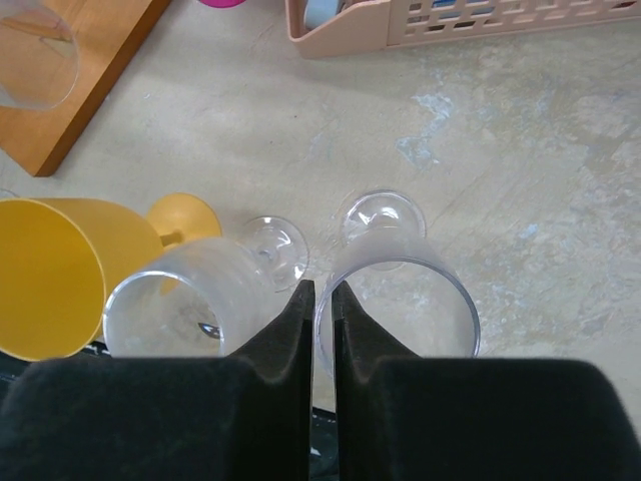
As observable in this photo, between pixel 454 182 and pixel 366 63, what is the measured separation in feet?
0.388

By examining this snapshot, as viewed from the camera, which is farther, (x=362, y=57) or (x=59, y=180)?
(x=59, y=180)

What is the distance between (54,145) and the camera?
1.093 ft

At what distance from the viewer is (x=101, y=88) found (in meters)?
0.327

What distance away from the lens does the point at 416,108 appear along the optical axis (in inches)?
12.27

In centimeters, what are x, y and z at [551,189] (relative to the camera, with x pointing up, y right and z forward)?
(4.4, 17.8, 31.0)

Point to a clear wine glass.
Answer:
(401, 301)

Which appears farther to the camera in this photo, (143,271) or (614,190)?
(614,190)

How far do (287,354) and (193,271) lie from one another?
0.345 feet

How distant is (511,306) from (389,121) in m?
0.184

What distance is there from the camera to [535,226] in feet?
1.036

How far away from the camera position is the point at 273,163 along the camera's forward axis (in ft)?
1.093

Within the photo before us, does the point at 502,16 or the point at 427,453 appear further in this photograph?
the point at 502,16

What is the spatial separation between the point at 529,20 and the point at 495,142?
85 mm

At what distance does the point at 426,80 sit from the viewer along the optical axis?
30.7cm

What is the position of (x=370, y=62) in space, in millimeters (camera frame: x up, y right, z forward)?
(145, 34, 310)

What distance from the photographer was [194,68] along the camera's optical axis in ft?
1.074

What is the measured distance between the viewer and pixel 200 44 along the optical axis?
323 millimetres
